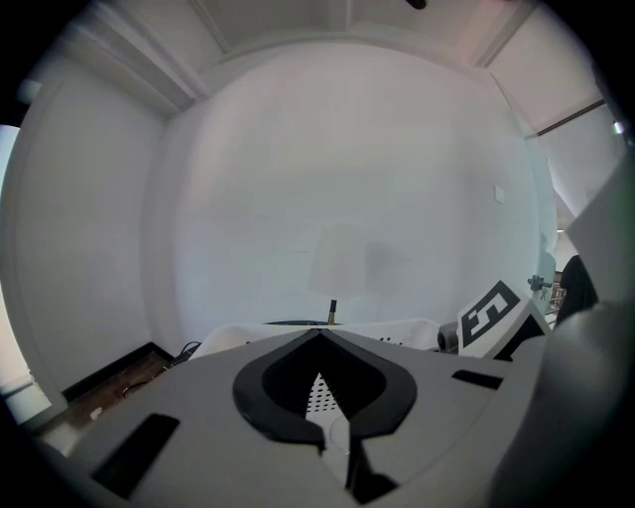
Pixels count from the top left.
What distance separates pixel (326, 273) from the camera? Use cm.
59.9 cm

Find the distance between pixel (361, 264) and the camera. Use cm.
58.3 cm

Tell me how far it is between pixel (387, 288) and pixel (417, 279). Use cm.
13.9 cm

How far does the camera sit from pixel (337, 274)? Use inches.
23.4 in

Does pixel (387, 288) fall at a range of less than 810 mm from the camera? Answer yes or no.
Yes

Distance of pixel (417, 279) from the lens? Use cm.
56.6 cm

